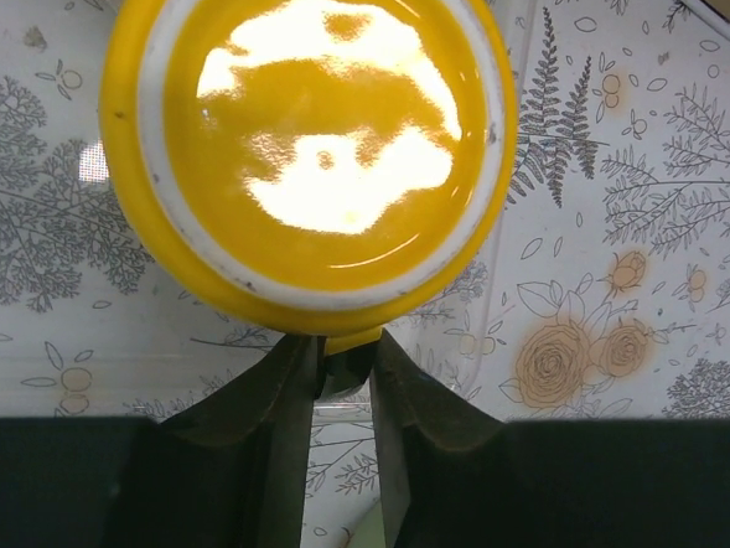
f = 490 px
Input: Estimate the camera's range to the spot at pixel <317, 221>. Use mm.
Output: 93
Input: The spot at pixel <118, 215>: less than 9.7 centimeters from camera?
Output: no
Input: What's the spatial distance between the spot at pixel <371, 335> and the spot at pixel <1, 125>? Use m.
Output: 0.128
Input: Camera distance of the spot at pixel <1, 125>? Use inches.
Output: 5.6
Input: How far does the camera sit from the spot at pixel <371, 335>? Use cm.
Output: 12.2
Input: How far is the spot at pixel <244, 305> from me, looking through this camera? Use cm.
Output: 9.4
